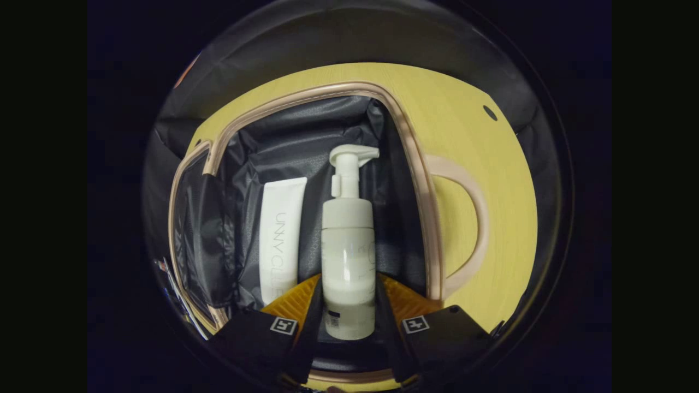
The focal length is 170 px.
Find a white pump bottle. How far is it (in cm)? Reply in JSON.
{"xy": [348, 214], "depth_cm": 13.7}
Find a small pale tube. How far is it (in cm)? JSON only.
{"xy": [282, 197], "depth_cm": 19.6}
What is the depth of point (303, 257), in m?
0.183
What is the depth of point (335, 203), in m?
0.140
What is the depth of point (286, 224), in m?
0.187
